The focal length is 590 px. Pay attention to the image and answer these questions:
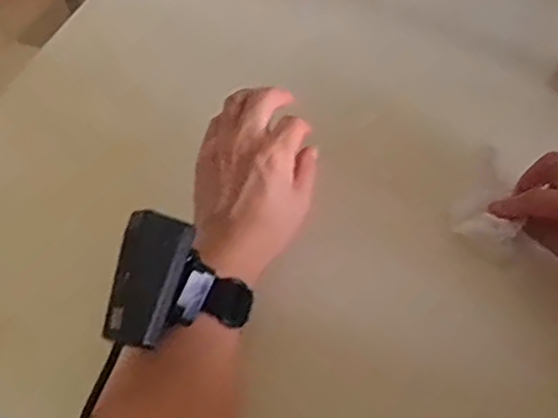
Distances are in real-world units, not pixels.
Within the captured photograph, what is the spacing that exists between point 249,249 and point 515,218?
0.190 metres

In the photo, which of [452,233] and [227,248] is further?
[452,233]

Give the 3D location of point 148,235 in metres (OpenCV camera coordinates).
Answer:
(-0.069, 0.014, 0.321)

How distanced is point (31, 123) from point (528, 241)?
51.1 cm

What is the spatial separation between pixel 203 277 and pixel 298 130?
119 mm

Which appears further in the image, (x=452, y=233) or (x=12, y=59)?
(x=12, y=59)

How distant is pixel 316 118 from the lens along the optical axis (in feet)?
2.576

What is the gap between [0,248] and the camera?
42.6 cm

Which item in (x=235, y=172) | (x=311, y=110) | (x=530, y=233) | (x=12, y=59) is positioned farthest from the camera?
(x=12, y=59)

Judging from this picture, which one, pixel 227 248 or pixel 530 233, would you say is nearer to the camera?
pixel 227 248

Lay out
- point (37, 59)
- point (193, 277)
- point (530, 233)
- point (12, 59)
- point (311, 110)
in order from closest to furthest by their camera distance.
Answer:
point (193, 277)
point (530, 233)
point (37, 59)
point (311, 110)
point (12, 59)

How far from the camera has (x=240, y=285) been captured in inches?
13.95

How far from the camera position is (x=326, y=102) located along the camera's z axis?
2.482ft

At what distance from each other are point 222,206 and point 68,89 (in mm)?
389

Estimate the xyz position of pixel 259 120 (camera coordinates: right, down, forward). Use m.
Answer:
(-0.012, -0.058, 0.385)

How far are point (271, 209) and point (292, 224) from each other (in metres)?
0.018

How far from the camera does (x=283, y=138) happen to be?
0.371 metres

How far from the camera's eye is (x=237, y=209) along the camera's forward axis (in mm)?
366

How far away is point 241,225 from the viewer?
14.44 inches

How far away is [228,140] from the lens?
0.371 metres

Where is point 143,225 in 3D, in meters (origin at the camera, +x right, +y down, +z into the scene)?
(-0.072, 0.009, 0.321)

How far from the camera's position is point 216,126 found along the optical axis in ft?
1.295

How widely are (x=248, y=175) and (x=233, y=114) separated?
48 mm
